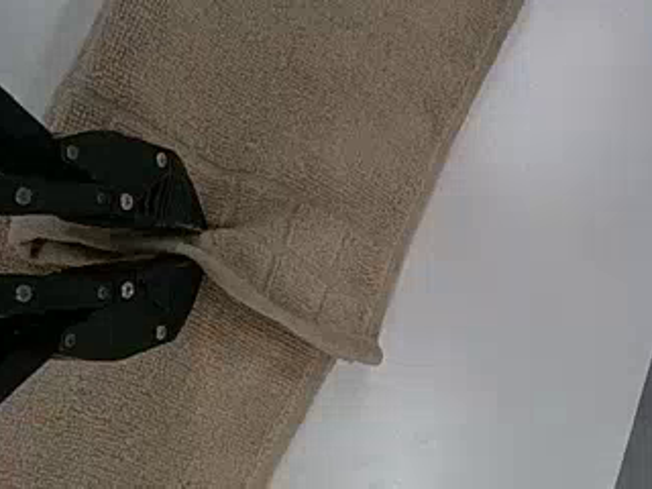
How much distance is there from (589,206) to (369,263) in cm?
17.0

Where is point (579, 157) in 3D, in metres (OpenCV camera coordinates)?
(0.171, -0.058, 0.286)

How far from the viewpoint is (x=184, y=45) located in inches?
8.07

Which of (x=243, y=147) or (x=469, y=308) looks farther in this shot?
(x=469, y=308)

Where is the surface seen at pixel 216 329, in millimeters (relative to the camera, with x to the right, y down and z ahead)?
(-52, 41, 217)

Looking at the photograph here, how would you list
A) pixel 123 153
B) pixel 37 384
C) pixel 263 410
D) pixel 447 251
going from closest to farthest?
1. pixel 123 153
2. pixel 37 384
3. pixel 263 410
4. pixel 447 251

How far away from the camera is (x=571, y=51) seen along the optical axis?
282 millimetres

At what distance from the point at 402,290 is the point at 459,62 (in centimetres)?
13.3

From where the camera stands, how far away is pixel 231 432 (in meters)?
0.221

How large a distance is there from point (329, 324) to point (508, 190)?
0.465ft

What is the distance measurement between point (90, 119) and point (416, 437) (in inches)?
9.27

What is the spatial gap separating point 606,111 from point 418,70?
0.153 meters

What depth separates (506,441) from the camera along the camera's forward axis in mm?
276

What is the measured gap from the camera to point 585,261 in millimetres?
290

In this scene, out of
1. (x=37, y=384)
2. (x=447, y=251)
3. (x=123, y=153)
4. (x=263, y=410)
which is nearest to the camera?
(x=123, y=153)

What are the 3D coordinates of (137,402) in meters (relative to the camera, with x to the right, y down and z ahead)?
(-0.087, 0.073, 0.210)

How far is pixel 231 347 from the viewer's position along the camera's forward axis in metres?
0.219

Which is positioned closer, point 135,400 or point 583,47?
point 135,400

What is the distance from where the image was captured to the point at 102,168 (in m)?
0.148

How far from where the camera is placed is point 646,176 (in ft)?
1.002

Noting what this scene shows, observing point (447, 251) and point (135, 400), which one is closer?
point (135, 400)

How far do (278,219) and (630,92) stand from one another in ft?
0.887

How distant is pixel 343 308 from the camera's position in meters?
0.229
